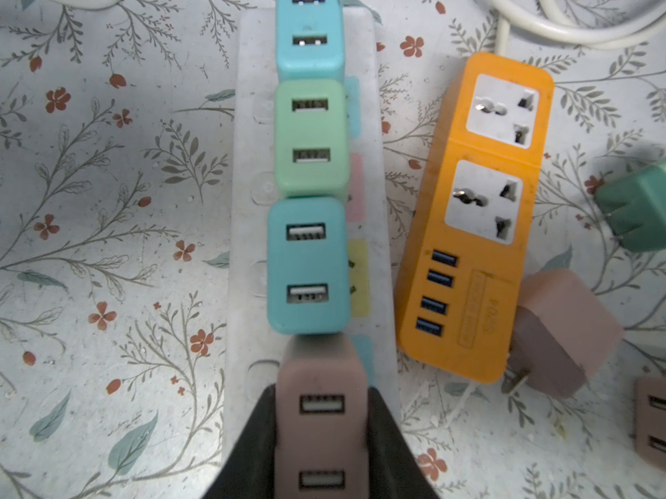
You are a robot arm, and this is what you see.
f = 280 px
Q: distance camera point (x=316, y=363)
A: 8.0 cm.
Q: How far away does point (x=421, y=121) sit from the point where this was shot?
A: 18.1 cm.
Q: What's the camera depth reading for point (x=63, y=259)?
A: 15.8 cm.
